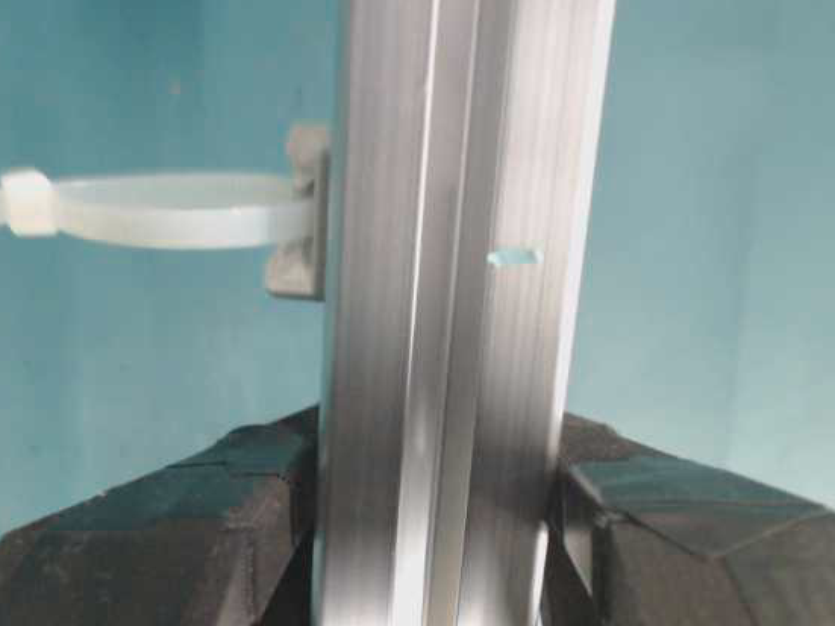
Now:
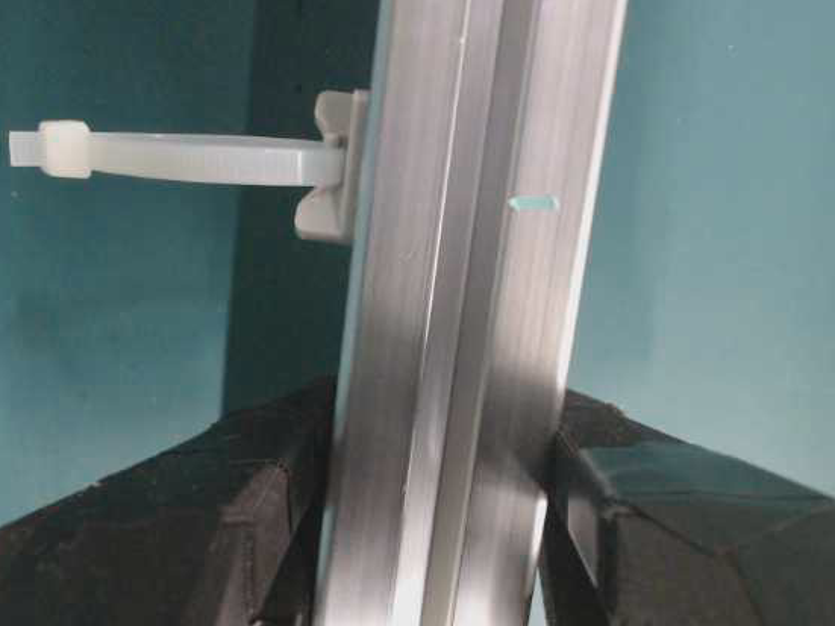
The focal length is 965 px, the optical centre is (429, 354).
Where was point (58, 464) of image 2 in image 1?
[244, 379]
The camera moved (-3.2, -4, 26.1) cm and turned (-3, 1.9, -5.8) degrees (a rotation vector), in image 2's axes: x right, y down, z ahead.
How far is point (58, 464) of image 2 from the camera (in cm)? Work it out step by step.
In image 1: (244, 379)
Lens distortion: small
With the camera's turn undone = (244, 379) rotated by (3, -1.9, 5.8) degrees = (212, 308)
Shift in y = 308 − 464 = -156 px
Pixels from centre = 308 − 354 = -46 px
Depth = (focal length × move down − pixels from centre × move ahead) ÷ shift = (965 × (-4) − (-46) × 26.1) ÷ (-156) = (-3860 − (-1200.6)) ÷ (-156) = -2659.4 ÷ (-156) = 17.0 cm
